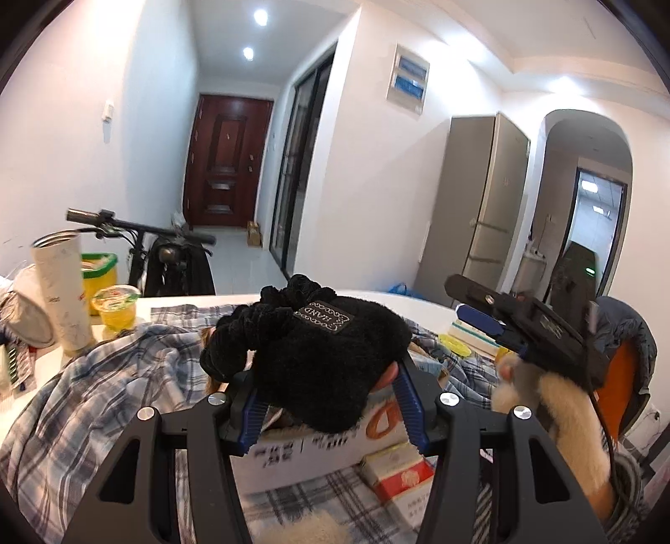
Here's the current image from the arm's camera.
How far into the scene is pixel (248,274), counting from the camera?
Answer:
2.490 m.
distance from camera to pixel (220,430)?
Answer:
0.066 m.
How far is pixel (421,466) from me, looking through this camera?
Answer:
0.195 m.
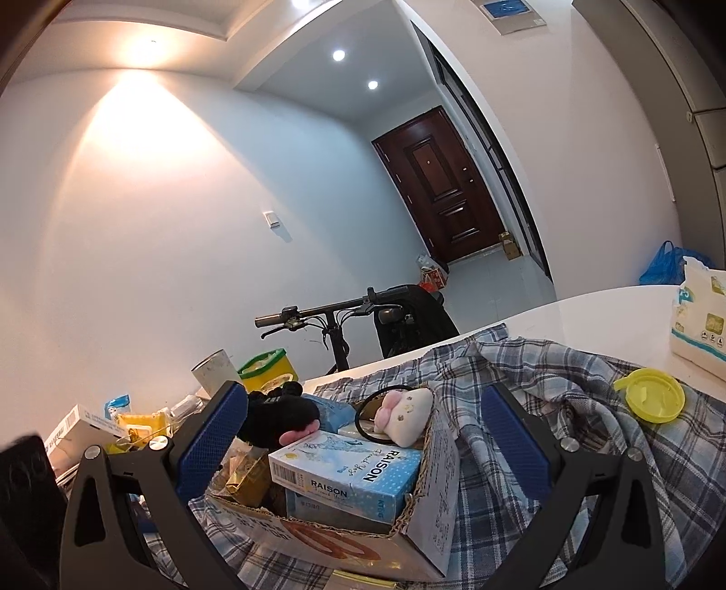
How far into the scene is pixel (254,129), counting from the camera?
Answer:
1.487 m.
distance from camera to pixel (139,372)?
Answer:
0.646 m.
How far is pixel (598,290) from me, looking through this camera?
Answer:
1.126 m.
